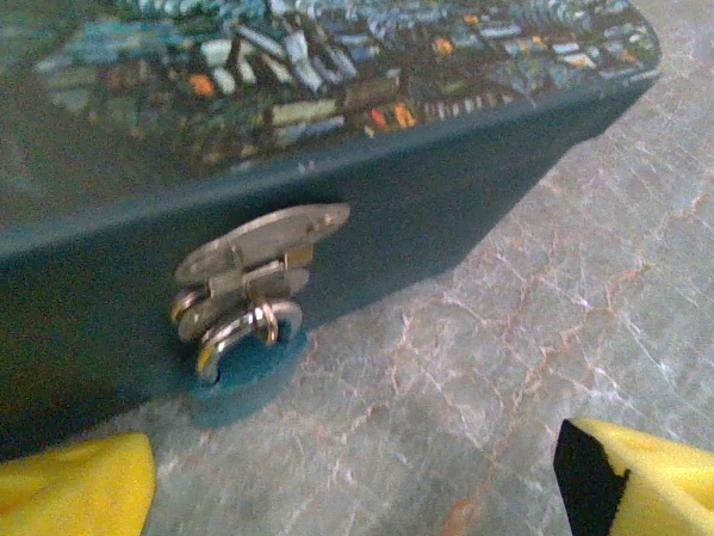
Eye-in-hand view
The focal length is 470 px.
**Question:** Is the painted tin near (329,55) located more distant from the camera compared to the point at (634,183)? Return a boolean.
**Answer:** False

